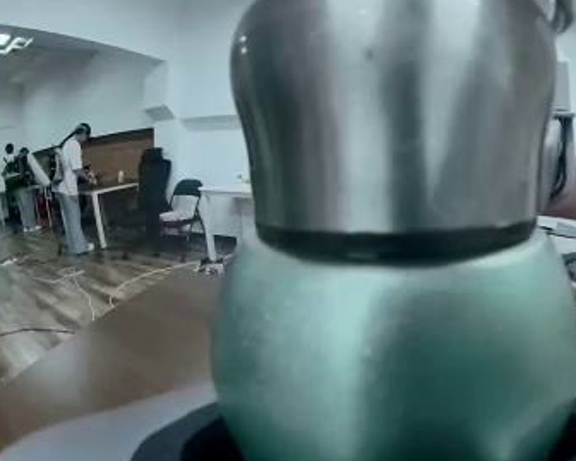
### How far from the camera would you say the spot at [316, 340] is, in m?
Around 0.063 meters.

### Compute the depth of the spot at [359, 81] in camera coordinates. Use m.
Around 0.060 meters.

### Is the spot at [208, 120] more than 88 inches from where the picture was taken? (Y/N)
Y.

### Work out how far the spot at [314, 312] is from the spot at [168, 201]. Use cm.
Around 387.2 centimeters.

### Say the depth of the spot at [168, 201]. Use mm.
Around 3573 millimeters.

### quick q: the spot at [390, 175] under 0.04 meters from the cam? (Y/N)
N.

